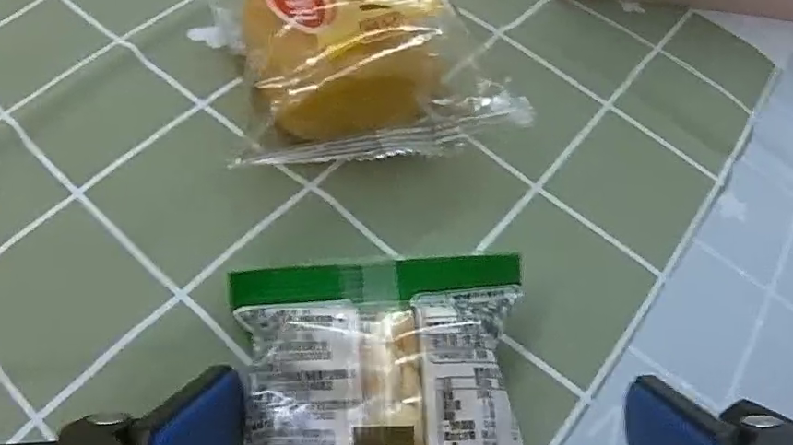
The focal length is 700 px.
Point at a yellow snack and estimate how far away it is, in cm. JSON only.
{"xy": [339, 31], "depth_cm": 19.1}
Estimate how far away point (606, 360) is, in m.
0.184
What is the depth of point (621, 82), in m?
0.253
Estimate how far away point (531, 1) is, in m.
0.273
